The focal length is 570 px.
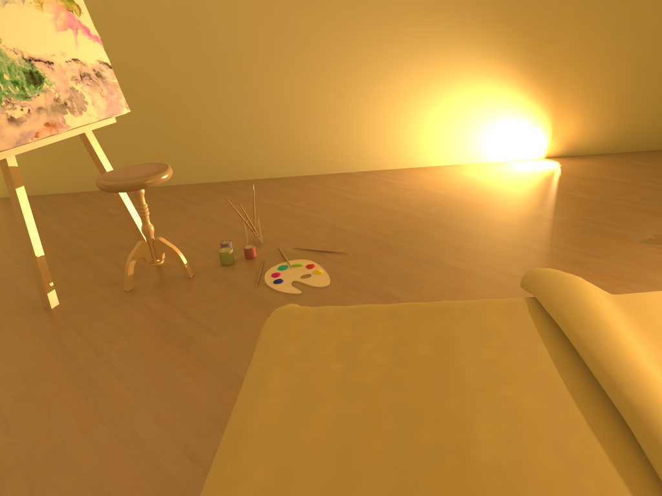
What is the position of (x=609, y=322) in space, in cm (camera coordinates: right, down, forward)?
(61, 16, 126)

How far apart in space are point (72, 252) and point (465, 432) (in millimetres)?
2904

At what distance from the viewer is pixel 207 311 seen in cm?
252

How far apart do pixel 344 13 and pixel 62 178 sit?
2.55 m

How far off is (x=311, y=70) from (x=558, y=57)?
1.69 m

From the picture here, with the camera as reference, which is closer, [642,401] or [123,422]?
[642,401]

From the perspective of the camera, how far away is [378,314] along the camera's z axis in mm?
1506

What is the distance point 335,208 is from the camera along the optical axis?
361 centimetres

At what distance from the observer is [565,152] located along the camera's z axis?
4.13 meters

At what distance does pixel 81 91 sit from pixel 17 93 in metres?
0.38

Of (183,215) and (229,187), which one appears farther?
(229,187)

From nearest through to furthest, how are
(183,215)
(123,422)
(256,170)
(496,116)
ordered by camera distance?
(123,422) < (183,215) < (496,116) < (256,170)

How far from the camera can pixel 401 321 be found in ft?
4.80

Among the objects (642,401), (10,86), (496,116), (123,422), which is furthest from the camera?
(496,116)

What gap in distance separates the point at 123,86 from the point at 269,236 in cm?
187

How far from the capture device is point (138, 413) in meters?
1.92

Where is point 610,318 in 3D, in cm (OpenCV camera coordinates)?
(63, 16, 129)

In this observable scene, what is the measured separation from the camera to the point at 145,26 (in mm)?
4038

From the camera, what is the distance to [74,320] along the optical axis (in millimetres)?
2571

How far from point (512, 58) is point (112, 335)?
3.11 m

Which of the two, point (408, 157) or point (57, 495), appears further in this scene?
point (408, 157)

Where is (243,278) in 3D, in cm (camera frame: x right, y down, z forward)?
(-43, 15, 280)

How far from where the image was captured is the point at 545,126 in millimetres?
4069
